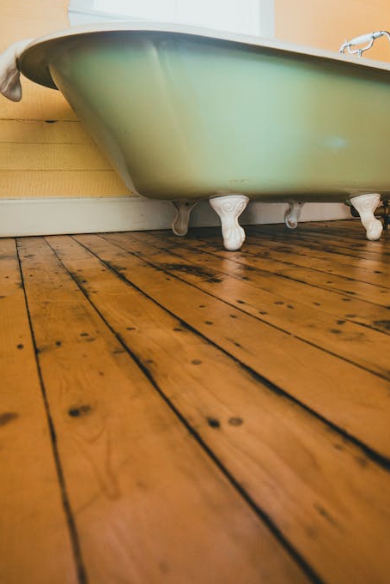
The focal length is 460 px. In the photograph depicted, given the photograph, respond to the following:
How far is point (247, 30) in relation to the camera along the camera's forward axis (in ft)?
8.38

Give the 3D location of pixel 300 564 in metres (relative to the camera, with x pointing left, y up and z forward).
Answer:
(-0.06, -0.16, 0.30)

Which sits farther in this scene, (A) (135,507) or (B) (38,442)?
(B) (38,442)

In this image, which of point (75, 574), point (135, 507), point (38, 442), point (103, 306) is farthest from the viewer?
point (103, 306)

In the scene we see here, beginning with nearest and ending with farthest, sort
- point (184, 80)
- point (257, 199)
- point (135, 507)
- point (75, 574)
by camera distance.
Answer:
point (75, 574) < point (135, 507) < point (184, 80) < point (257, 199)

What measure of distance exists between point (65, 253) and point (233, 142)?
0.71 m

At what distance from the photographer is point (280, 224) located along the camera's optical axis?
276 centimetres

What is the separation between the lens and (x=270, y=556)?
31 cm

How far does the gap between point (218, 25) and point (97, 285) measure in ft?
6.73

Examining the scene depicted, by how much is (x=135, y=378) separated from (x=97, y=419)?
0.33 feet

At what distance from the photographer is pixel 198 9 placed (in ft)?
7.95

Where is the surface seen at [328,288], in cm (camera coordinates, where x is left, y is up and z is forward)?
(-31, 1, 105)

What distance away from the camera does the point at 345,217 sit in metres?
3.08

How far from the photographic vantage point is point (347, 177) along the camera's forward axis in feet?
5.89

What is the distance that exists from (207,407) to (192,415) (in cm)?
2

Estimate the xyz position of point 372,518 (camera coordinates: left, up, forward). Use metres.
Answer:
(-0.12, -0.15, 0.33)

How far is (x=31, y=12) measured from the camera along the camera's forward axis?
2.09 metres

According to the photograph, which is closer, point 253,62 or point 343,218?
point 253,62

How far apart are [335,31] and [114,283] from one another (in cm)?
260

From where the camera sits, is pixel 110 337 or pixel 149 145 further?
pixel 149 145

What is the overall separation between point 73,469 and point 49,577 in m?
0.11

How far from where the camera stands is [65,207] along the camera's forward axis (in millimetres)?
2276

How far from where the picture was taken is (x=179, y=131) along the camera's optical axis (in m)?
1.54
